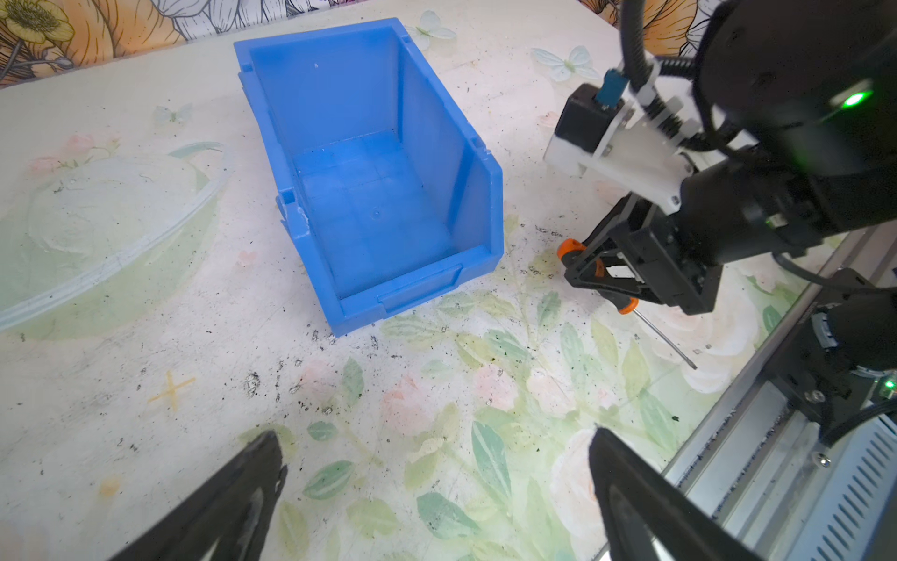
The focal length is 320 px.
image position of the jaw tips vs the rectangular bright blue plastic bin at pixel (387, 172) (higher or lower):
lower
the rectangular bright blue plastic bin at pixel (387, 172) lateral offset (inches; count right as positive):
-2
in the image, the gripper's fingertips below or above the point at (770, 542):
above
